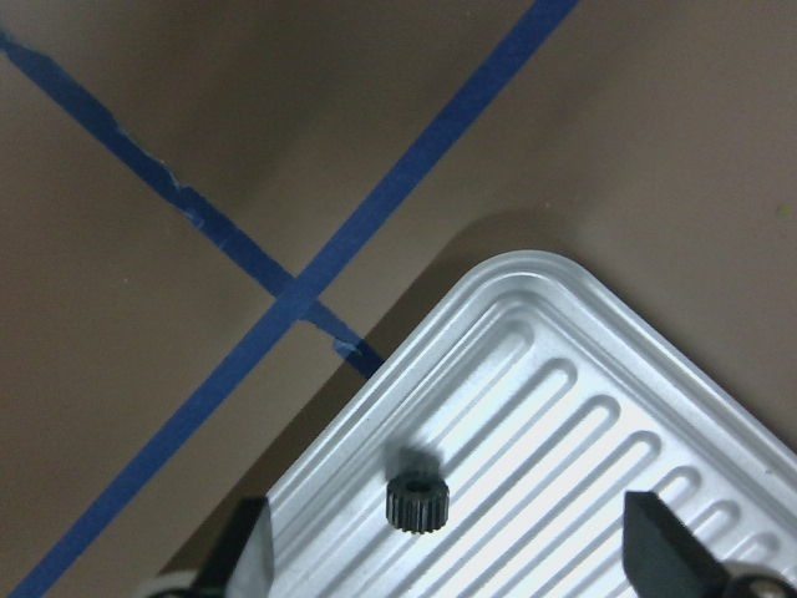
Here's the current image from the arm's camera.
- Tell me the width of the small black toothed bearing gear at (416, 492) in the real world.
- 2 cm.
